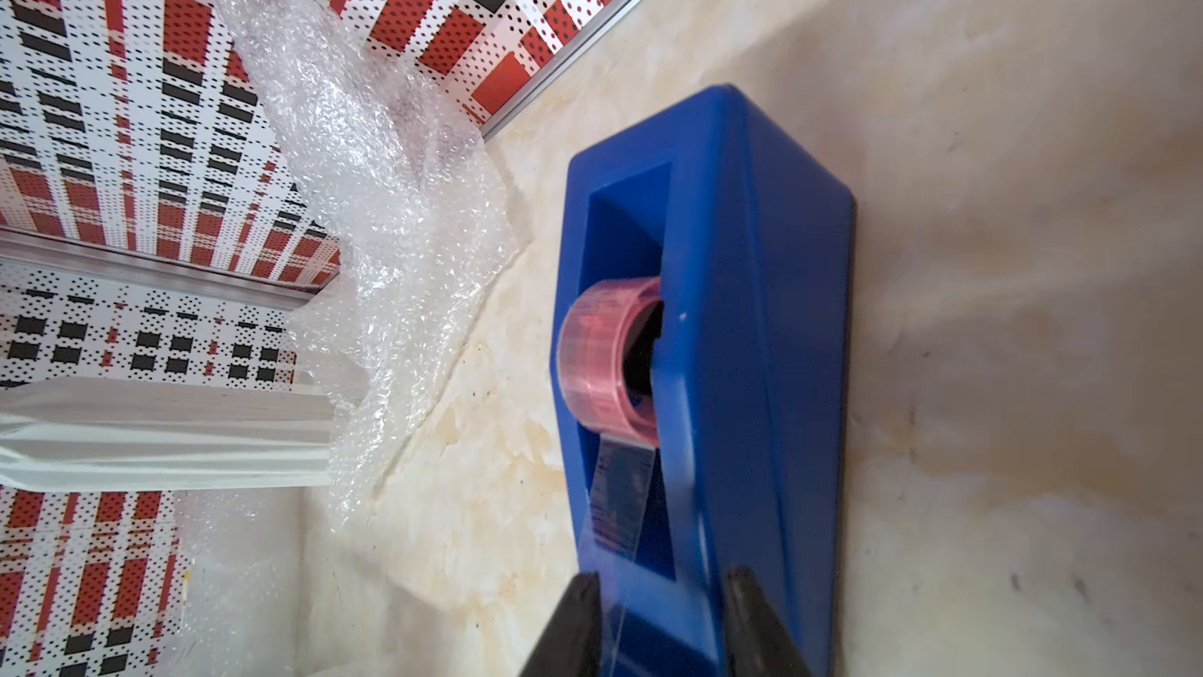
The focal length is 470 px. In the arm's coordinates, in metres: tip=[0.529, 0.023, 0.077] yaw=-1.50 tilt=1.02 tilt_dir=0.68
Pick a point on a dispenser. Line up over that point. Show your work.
Dispenser: at (764, 297)
Going straight down, the gripper lands at: (684, 606)
Gap right in the image ≈ 0.022 m
Gap up in the image ≈ 0.062 m
Image right, in the arm's axes = (cos(yaw), sin(yaw)) = (cos(-1.50), sin(-1.50)) = (0.071, -0.997)
Image up, in the arm's axes = (-sin(yaw), cos(yaw)) = (0.997, 0.071)
Move = gap right * image right + gap up * image up = 0.022 * (0.071, -0.997) + 0.062 * (0.997, 0.071) = (0.063, -0.018) m
New position = tip + move = (0.529, 0.023) + (0.063, -0.018) = (0.592, 0.005) m
Distance to move = sqrt(0.063^2 + (-0.018)^2) = 0.066 m
Lined up to begin with (within 0.02 m)? 0.066 >= 0.02, so no
